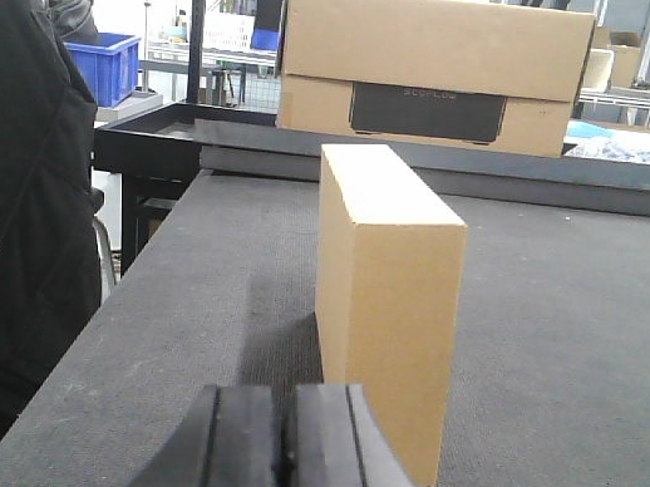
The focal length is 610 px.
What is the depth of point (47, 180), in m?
0.88
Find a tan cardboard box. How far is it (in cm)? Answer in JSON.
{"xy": [417, 69], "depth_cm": 95.7}
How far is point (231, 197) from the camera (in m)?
0.89
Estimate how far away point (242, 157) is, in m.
0.99
